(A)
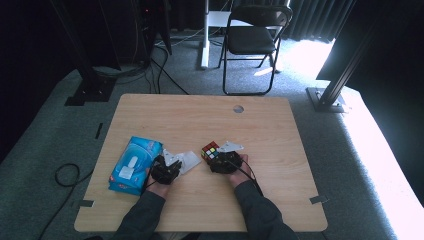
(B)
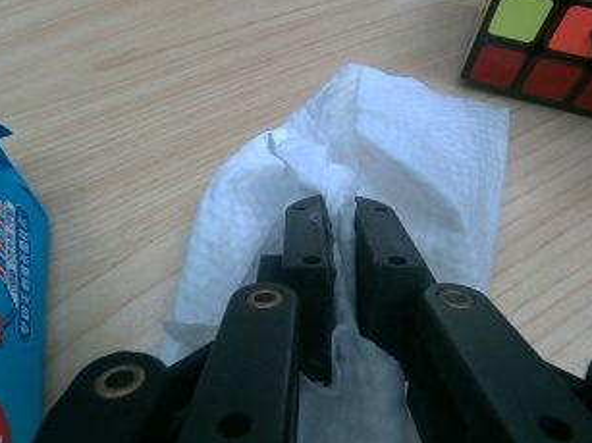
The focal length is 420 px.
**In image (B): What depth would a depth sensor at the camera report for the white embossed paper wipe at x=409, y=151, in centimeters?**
11.6 centimeters

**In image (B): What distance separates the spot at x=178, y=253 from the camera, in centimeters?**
12.8 centimeters

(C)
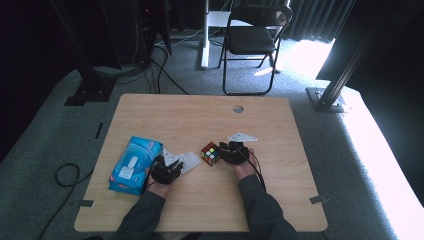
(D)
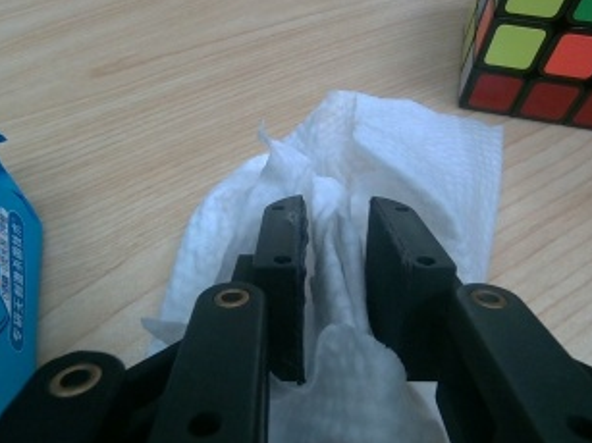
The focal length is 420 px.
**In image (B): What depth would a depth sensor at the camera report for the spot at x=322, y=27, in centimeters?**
17.9 centimeters

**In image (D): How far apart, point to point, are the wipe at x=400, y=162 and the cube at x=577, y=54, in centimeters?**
6.6 centimeters

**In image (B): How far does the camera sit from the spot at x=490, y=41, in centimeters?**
13.7 centimeters

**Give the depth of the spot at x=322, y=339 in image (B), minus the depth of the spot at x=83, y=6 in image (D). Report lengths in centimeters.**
-12.2 centimeters

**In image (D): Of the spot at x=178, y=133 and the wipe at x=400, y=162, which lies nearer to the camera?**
the wipe at x=400, y=162

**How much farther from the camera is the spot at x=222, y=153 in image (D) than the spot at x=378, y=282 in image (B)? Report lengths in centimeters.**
7.5 centimeters

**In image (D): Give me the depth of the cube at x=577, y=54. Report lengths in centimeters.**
12.7 centimeters

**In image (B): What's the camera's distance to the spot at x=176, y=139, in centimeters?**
15.1 centimeters

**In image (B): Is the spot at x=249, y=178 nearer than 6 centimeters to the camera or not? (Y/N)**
N

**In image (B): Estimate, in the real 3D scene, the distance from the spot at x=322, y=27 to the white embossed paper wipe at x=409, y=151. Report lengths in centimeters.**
9.2 centimeters

